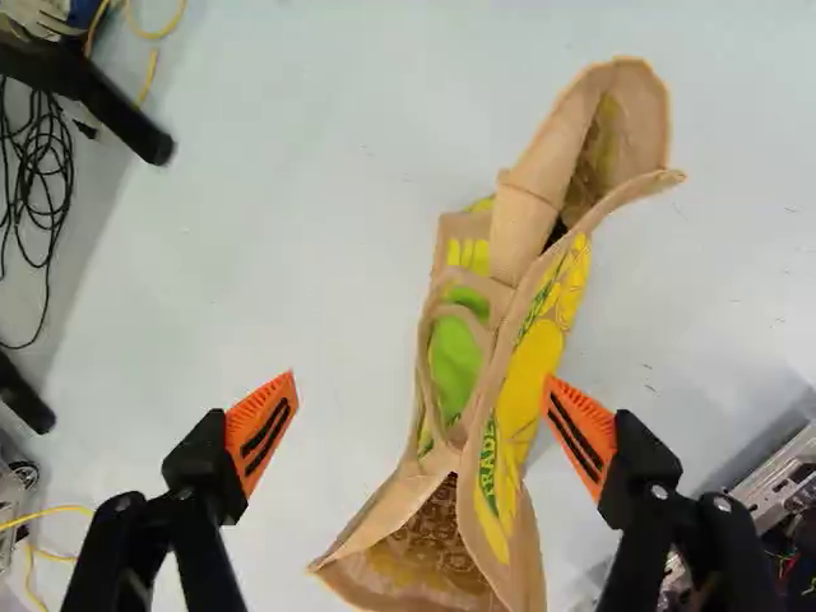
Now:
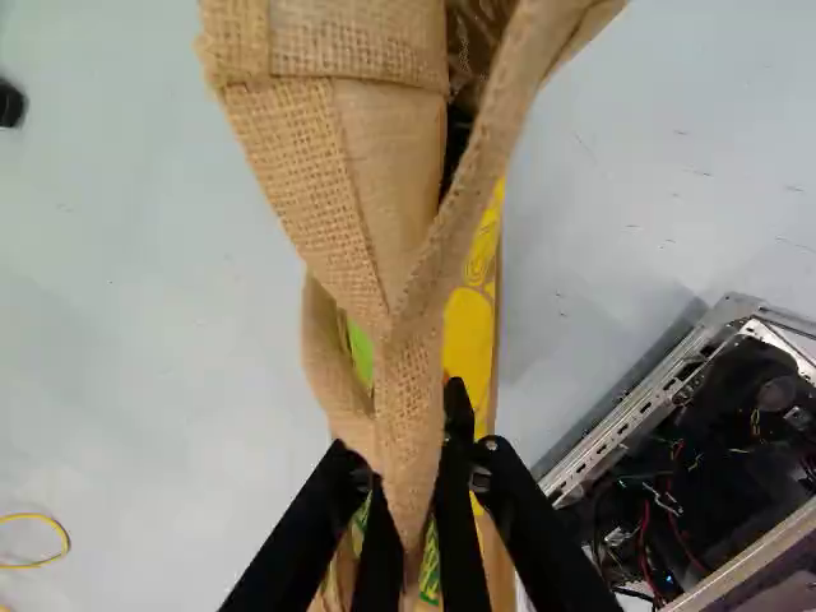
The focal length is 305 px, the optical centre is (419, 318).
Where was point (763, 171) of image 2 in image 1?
out of view
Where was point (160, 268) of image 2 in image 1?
[258, 298]
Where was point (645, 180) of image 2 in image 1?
[750, 256]
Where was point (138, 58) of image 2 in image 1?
[276, 126]
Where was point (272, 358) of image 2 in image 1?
[339, 394]
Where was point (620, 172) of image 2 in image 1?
[721, 246]
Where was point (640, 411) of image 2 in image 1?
hidden
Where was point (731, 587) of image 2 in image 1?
out of view
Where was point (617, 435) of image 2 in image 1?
hidden
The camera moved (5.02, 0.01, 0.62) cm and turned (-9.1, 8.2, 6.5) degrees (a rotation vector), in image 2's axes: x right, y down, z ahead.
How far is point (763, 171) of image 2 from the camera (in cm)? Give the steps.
In image 1: out of view, so can't triangulate
Depth ≈ 43.8 cm
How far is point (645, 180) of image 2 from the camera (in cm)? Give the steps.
In image 1: (750, 256)
Lens distortion: too large to triangulate
Depth ≈ 45.5 cm
